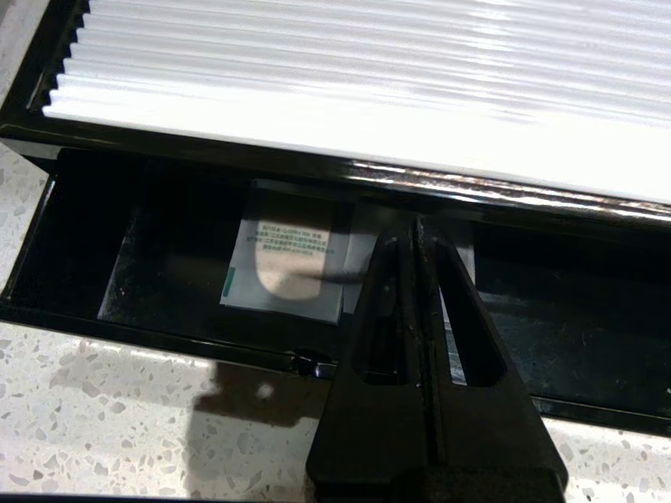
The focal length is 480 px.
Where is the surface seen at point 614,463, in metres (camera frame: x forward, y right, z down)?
(0.148, 0.092, 0.070)

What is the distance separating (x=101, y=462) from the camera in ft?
0.531

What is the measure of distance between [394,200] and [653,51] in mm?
79

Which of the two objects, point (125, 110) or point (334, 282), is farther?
point (334, 282)

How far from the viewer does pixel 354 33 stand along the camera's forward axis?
12.7 cm

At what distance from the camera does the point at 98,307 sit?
165 mm

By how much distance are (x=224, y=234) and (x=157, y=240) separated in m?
0.024

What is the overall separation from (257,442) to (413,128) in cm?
11.2

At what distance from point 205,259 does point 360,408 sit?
11.1 cm

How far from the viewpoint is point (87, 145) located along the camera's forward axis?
122 millimetres

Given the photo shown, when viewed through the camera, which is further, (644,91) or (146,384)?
(146,384)

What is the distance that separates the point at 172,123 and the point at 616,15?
0.119 m

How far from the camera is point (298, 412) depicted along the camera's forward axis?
0.529 ft

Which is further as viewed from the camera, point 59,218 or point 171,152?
point 59,218

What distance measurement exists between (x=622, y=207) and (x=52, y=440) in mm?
187

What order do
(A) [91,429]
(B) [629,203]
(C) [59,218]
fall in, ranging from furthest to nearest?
(A) [91,429], (C) [59,218], (B) [629,203]

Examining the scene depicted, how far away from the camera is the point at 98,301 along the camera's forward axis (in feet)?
0.542

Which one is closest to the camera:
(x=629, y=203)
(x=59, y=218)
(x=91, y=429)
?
(x=629, y=203)

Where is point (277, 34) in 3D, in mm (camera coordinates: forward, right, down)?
(128, -15, -57)

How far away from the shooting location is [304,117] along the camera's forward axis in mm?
119

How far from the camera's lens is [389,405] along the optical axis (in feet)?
0.250

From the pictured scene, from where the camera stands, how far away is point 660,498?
0.144m

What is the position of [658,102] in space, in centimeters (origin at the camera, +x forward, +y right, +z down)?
(11.4, 8.1, -3.7)
